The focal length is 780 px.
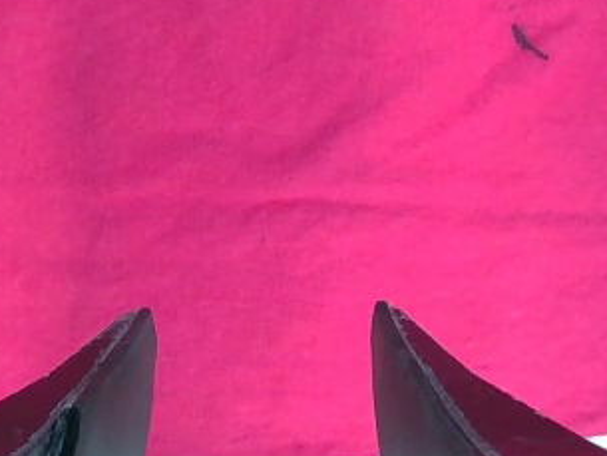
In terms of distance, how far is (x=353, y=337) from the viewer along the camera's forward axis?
0.308m

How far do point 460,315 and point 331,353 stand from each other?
0.186 ft

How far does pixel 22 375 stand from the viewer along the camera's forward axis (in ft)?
0.889

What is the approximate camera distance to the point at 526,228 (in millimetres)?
320

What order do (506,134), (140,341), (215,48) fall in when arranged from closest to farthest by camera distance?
(140,341) < (215,48) < (506,134)

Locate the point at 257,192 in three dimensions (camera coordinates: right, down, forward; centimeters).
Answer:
(-1.7, -1.3, 28.0)

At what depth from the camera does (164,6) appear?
9.98 inches

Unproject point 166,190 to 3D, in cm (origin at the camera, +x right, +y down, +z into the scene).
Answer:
(-4.8, -1.3, 26.9)

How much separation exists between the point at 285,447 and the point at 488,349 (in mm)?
94

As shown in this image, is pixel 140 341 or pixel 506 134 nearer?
pixel 140 341

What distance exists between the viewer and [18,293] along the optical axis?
0.263m

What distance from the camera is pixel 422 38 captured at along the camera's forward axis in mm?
285

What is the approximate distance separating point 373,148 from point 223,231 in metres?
0.063

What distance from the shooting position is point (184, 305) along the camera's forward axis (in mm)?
283

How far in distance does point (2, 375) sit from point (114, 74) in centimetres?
11.2

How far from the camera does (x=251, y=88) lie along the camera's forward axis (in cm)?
27.0

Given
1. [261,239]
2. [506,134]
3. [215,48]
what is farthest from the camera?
[506,134]

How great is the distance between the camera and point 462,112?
11.72 inches

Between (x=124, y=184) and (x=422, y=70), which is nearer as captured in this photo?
(x=124, y=184)

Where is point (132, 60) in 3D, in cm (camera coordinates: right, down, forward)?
(-5.7, -5.5, 25.5)

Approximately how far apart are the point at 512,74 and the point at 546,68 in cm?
1.5

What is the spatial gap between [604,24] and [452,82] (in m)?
0.067
